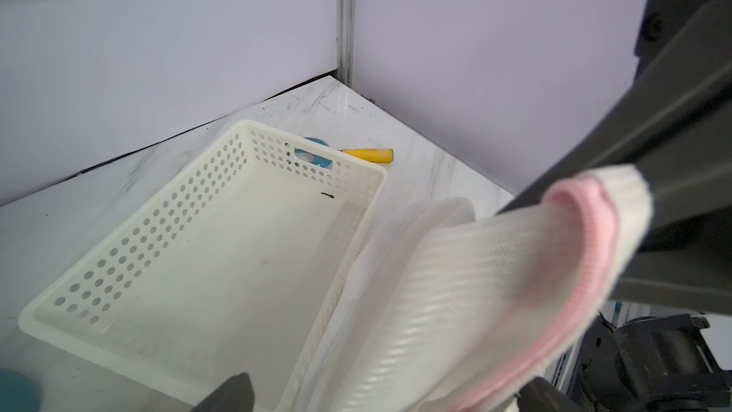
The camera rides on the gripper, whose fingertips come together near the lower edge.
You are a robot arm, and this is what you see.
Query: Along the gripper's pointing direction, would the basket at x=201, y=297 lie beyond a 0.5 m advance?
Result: no
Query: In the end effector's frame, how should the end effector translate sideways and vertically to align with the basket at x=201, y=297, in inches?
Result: 9.5 in left / 5.6 in down
